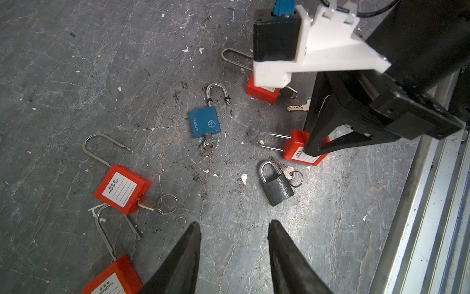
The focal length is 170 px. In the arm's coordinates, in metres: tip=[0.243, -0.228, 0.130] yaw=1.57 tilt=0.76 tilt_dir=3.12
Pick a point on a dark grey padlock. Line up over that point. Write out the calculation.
Dark grey padlock: at (277, 185)
Spot straight below the gripper: (230, 211)
Offset right in the image ~ 0.058 m
Offset up in the image ~ 0.029 m
Image right, in the arm's axes = (cos(yaw), sin(yaw)) = (cos(1.57), sin(1.57)) = (0.001, 1.000)
Image up, in the arm's axes = (-sin(yaw), cos(yaw)) = (-1.000, 0.001)
Move = offset right * image right + offset up * image up = 0.058 * (0.001, 1.000) + 0.029 * (-1.000, 0.001) = (-0.029, 0.058) m
Goal = tip + move = (0.243, -0.228) + (-0.029, 0.058) = (0.214, -0.170) m
Distance to move = sqrt((-0.029)**2 + 0.058**2) = 0.065 m
Lined up to begin with (within 0.02 m)? 0.065 >= 0.02, so no
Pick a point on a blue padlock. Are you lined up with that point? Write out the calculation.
Blue padlock: at (205, 121)
Spot straight below the gripper: (230, 211)
Offset right in the image ~ -0.034 m
Offset up in the image ~ 0.106 m
Image right, in the arm's axes = (cos(yaw), sin(yaw)) = (cos(1.57), sin(1.57)) = (0.001, 1.000)
Image up, in the arm's axes = (-sin(yaw), cos(yaw)) = (-1.000, 0.001)
Move = offset right * image right + offset up * image up = -0.034 * (0.001, 1.000) + 0.106 * (-1.000, 0.001) = (-0.106, -0.034) m
Goal = tip + move = (0.243, -0.228) + (-0.106, -0.034) = (0.137, -0.262) m
Distance to move = sqrt((-0.106)**2 + (-0.034)**2) = 0.111 m
Lined up (within 0.02 m)? 0.111 >= 0.02, so no
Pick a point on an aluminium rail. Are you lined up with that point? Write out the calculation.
Aluminium rail: at (419, 229)
Spot straight below the gripper: (230, 211)
Offset right in the image ~ 0.246 m
Offset up in the image ~ -0.024 m
Image right, in the arm's axes = (cos(yaw), sin(yaw)) = (cos(1.57), sin(1.57)) = (0.001, 1.000)
Image up, in the arm's axes = (-sin(yaw), cos(yaw)) = (-1.000, 0.001)
Move = offset right * image right + offset up * image up = 0.246 * (0.001, 1.000) + (-0.024) * (-1.000, 0.001) = (0.024, 0.246) m
Goal = tip + move = (0.243, -0.228) + (0.024, 0.246) = (0.267, 0.018) m
Distance to move = sqrt(0.024**2 + 0.246**2) = 0.247 m
Lined up (within 0.02 m)? 0.247 >= 0.02, so no
